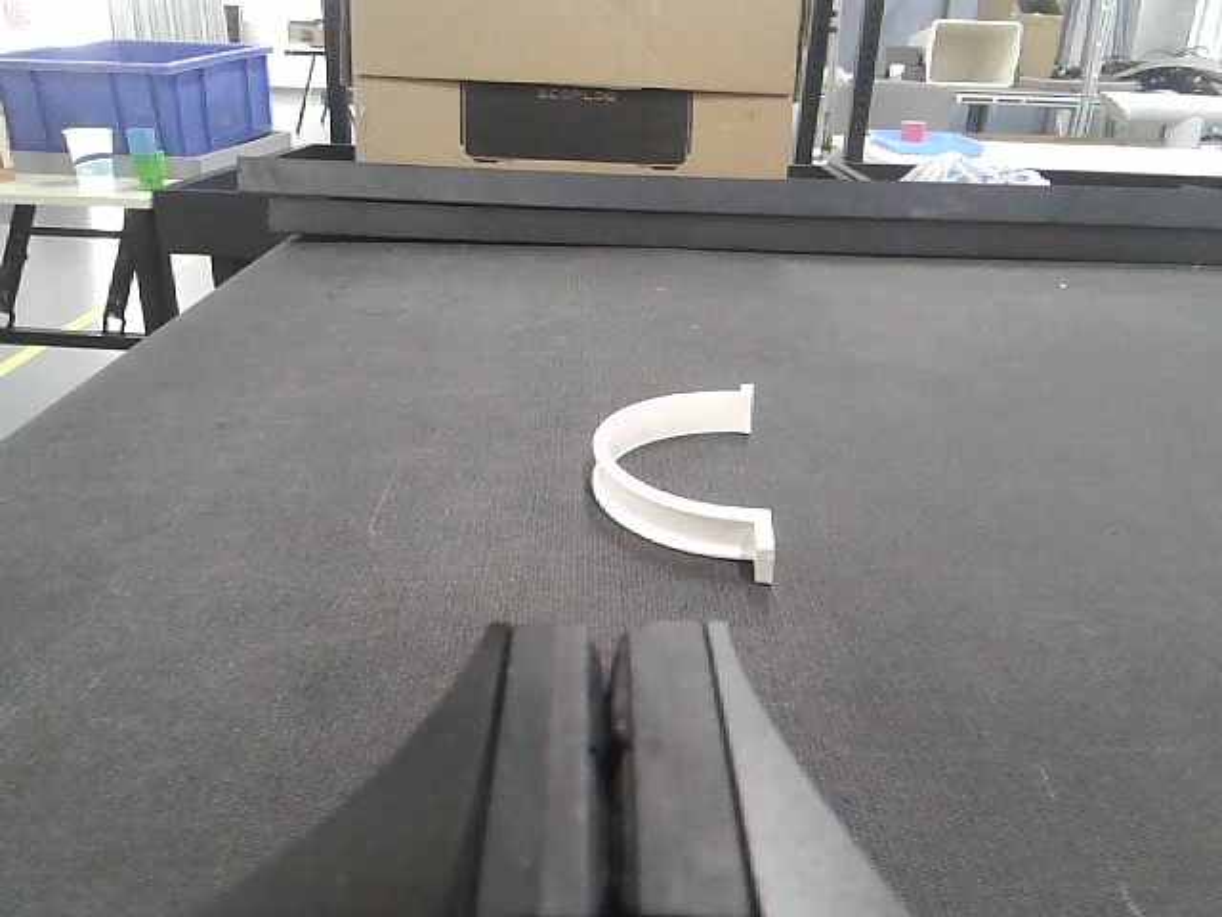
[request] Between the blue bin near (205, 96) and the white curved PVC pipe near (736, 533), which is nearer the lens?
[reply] white curved PVC pipe
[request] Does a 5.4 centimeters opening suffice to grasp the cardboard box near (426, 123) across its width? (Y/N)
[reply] N
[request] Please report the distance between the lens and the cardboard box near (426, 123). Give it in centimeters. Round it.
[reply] 102
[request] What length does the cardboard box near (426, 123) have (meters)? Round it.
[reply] 0.47
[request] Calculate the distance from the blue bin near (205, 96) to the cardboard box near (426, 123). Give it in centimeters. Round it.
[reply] 76
